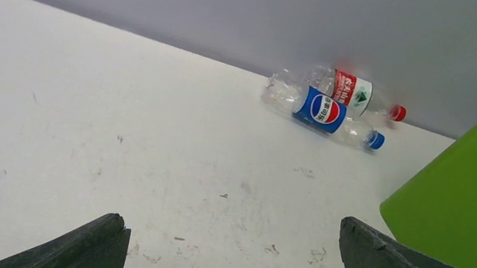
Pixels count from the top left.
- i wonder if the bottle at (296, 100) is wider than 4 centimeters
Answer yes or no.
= Yes
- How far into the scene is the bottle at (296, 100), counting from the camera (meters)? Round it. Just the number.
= 0.63
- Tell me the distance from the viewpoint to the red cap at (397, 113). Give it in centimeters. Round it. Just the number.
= 73
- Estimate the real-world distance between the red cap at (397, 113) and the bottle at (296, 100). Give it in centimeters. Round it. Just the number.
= 24
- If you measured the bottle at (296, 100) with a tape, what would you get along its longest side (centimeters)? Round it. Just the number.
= 23
